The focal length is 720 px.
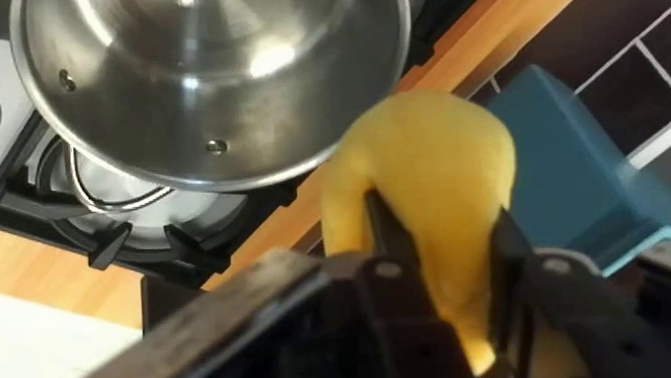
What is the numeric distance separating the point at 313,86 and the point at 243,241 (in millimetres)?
150

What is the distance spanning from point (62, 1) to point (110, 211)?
0.474ft

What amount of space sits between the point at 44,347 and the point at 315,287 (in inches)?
59.91

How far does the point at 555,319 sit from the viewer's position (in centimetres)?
11.1

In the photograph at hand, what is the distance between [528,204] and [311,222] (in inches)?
6.82

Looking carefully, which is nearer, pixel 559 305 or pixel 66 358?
pixel 559 305

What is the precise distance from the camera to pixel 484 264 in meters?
0.150

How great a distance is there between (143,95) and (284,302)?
0.191 meters

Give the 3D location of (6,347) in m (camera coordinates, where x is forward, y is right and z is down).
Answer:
(1.466, -0.665, 0.321)

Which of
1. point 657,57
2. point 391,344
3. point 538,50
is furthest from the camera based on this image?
point 538,50

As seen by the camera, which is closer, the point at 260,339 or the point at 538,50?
the point at 260,339

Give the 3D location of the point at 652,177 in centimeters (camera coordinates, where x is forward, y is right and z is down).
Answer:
(30.8, 13.4, -0.5)

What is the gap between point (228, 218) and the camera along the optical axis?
1.339ft

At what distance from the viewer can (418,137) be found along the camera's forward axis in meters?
0.163

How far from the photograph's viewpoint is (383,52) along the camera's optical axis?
0.860ft

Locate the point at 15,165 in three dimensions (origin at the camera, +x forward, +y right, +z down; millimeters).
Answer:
(356, -159, -12)

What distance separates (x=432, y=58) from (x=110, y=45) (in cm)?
16.9

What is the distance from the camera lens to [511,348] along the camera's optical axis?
0.464ft

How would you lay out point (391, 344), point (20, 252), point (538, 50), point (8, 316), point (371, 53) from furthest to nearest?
point (8, 316) → point (20, 252) → point (538, 50) → point (371, 53) → point (391, 344)

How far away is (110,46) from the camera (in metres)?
0.278

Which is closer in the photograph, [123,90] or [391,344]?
[391,344]

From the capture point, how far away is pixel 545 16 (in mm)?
363

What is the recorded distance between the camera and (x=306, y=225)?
43.8cm
